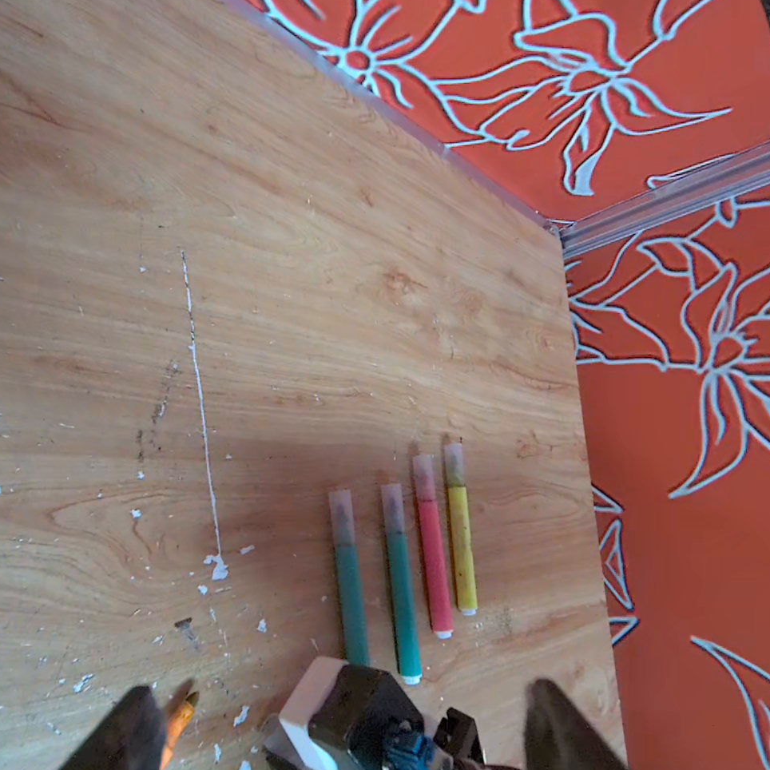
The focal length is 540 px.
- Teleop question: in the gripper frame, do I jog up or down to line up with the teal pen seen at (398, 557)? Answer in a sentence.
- To aim directly at the teal pen seen at (398, 557), the end effector must shift, in its own frame, down.
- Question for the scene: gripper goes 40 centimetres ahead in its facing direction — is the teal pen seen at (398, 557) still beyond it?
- no
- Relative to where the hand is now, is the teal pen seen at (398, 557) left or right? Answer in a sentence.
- In the photo, the teal pen seen at (398, 557) is found to the right of the gripper.
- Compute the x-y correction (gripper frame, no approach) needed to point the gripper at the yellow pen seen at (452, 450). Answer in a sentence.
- To center the yellow pen seen at (452, 450) on the tool axis, the gripper moves 10.8 centimetres right and 15.8 centimetres down.
